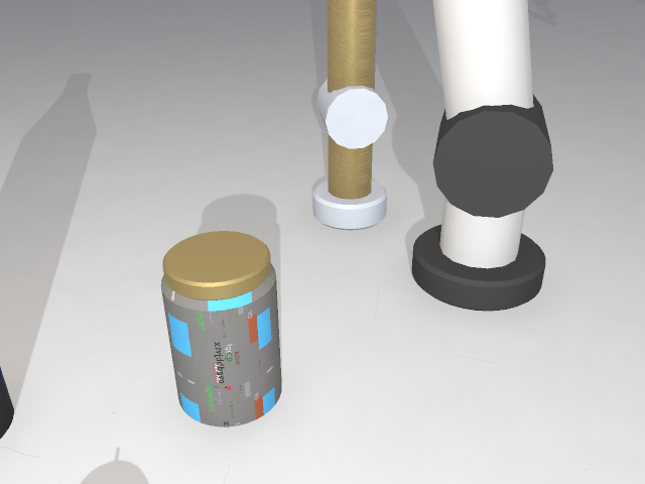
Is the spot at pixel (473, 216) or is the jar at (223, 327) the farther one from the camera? The spot at pixel (473, 216).
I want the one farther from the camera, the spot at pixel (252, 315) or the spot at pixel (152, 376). The spot at pixel (152, 376).
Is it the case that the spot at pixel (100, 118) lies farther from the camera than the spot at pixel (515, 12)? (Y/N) Y.
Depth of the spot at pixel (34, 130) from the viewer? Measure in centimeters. About 115.1 centimeters.
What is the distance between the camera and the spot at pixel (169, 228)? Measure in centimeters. About 81.1 centimeters.
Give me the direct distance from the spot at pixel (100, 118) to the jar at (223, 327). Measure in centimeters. About 87.8 centimeters.
